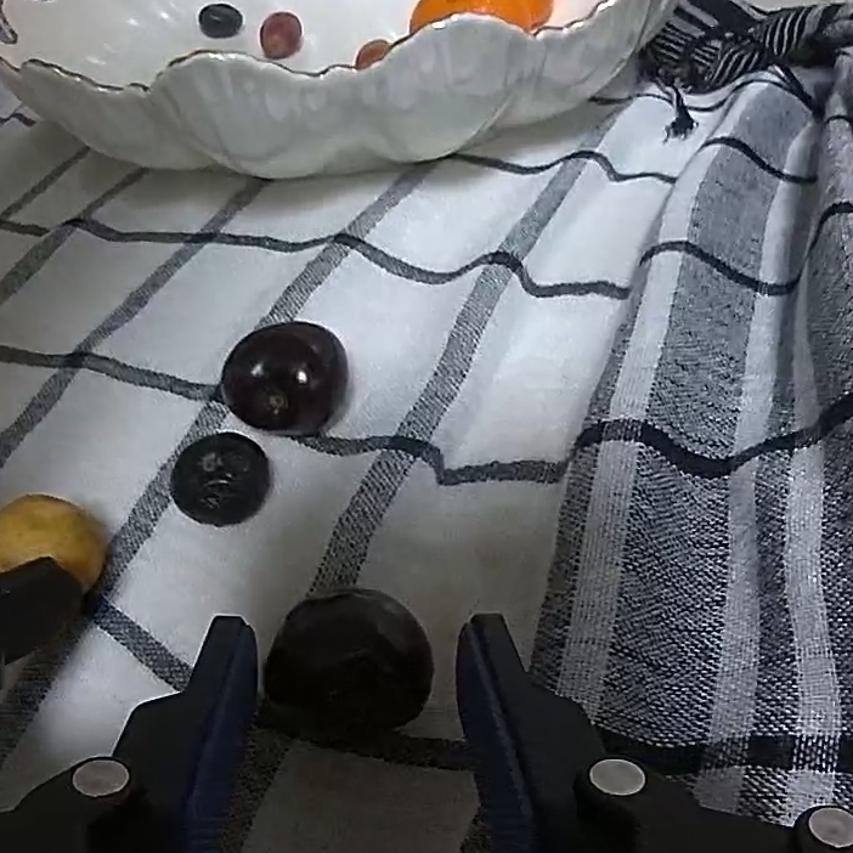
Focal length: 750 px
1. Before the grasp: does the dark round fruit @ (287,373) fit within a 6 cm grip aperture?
Yes.
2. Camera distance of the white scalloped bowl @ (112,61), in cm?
29.7
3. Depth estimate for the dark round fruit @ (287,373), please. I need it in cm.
16.2
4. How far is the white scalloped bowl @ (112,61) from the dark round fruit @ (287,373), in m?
0.227
